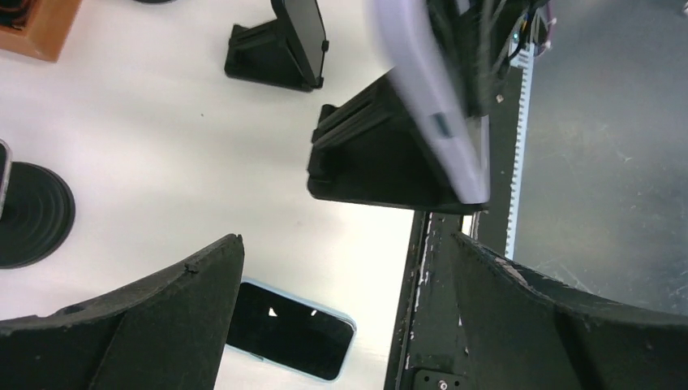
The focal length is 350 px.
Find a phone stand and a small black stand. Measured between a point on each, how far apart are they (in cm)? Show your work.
Phone stand: pixel (36, 218), depth: about 36.1 cm
Small black stand: pixel (261, 62), depth: about 44.5 cm
Gap across the image: about 28.8 cm
Depth gap = 44.5 - 36.1 = 8.4 cm
Straight-line distance = sqrt(gap across the image^2 + depth gap^2) = sqrt(28.8^2 + 8.4^2) = 30.0 cm
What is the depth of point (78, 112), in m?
0.400
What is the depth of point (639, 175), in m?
0.540
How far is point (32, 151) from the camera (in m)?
0.384
